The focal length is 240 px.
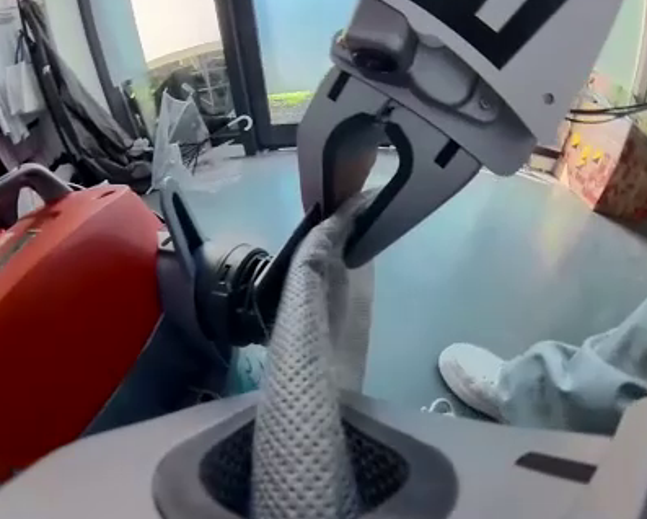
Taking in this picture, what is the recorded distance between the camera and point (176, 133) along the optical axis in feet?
3.292

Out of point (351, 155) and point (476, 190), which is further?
point (476, 190)

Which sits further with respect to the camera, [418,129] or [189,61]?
[189,61]

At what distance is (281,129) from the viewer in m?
1.289

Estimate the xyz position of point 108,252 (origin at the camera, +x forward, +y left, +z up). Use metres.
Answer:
(0.081, 0.089, 0.004)

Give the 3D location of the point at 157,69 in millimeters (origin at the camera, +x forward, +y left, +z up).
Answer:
(1082, 963, 1176)

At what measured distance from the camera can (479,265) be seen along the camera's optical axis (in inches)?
26.10

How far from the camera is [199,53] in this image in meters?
1.038

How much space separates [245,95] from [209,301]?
140.4 cm

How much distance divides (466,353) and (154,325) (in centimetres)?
53.9

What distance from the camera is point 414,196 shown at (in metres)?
0.120

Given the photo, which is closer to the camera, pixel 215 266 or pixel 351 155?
pixel 215 266

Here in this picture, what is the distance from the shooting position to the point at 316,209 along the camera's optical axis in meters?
0.147

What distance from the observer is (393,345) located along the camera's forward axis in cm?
50.2

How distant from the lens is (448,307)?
0.563 meters

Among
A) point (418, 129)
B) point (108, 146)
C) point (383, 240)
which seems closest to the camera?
point (418, 129)

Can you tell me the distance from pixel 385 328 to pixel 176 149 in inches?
35.83

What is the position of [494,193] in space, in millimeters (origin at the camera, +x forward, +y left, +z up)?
(967, -750, 291)

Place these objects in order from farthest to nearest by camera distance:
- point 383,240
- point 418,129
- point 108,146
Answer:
point 108,146
point 383,240
point 418,129

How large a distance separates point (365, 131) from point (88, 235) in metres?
0.150

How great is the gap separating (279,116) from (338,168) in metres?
1.364

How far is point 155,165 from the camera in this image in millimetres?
980

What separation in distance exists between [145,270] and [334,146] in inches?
4.70
